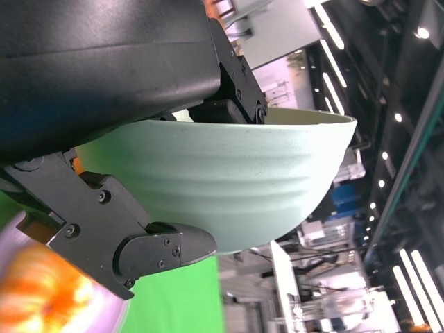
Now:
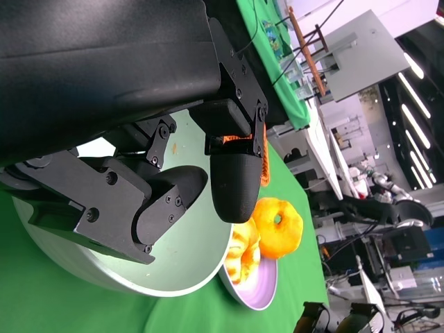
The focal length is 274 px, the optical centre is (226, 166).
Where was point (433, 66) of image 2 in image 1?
[349, 37]
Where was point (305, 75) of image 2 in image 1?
hidden
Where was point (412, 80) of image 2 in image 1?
[333, 50]
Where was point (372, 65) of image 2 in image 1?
[286, 33]
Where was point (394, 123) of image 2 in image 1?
[316, 89]
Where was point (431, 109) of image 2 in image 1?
[347, 80]
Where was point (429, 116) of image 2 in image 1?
[345, 86]
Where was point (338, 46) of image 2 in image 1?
[252, 9]
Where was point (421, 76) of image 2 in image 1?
[341, 47]
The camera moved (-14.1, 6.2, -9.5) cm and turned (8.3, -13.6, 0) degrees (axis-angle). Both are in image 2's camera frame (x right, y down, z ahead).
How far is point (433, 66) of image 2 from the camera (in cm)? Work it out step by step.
Same point in image 1: (349, 37)
Lens distortion: small
With the camera's turn undone = (349, 37) rotated by (-8.3, 13.6, 0) degrees = (427, 68)
Disparity in x = 427 - 433 = -6 px, too small to triangulate
Depth: about 416.0 cm
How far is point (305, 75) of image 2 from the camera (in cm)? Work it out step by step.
Same point in image 1: hidden, so can't triangulate
Depth: about 103.2 cm
